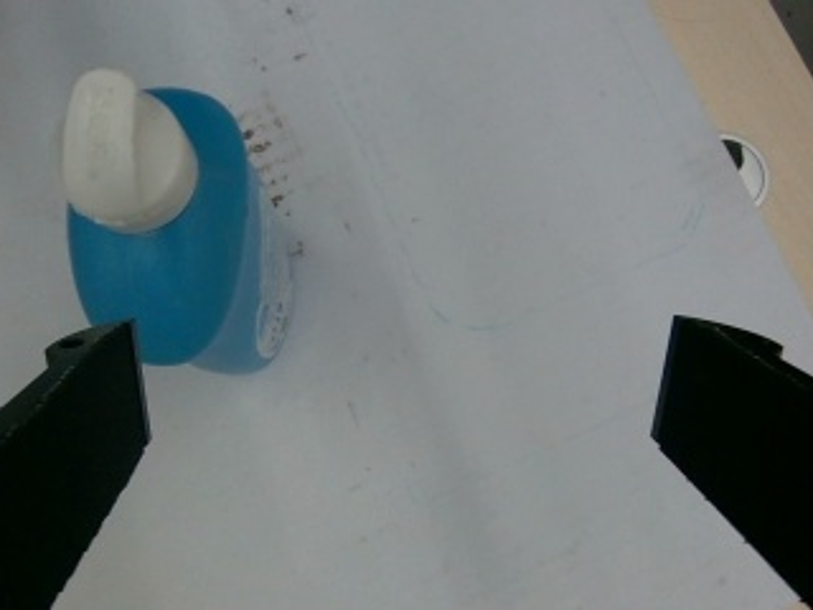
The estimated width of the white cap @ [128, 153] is 2.9 centimetres.
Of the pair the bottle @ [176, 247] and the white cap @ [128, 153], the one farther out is the bottle.
